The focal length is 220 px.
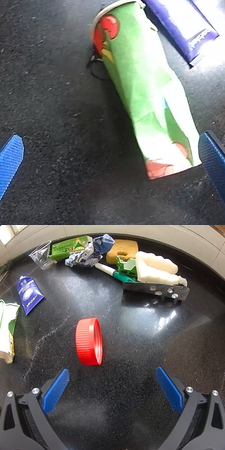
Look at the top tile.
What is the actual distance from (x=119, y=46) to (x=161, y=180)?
13.0 cm

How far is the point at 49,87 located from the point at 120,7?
0.092 metres

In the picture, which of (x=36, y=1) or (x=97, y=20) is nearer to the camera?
(x=97, y=20)

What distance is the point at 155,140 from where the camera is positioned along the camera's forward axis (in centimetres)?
14.3

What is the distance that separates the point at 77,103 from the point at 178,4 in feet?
0.459

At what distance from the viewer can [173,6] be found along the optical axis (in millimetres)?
189

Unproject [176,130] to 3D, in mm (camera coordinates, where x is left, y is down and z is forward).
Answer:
(-43, 13, 142)

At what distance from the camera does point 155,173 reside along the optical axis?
14.4 centimetres

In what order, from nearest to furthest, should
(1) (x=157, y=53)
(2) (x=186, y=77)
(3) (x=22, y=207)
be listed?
(1) (x=157, y=53), (3) (x=22, y=207), (2) (x=186, y=77)

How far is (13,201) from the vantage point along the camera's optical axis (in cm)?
17.4

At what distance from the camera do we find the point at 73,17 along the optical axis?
0.610ft

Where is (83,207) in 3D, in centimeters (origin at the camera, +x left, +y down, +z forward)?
(2.6, 8.8, 18.3)

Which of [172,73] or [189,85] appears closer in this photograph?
[172,73]

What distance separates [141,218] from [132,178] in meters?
0.045

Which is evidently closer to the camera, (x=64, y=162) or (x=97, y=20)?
(x=97, y=20)

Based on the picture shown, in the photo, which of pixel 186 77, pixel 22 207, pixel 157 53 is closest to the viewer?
pixel 157 53

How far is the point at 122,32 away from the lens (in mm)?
137

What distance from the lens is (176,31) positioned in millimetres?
192

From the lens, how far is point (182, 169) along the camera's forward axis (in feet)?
0.456

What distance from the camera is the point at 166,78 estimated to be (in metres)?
0.143

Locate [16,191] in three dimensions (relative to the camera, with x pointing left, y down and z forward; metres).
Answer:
(0.086, 0.076, 0.175)

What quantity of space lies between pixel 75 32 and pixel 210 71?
0.469ft

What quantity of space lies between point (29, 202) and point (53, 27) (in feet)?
0.541
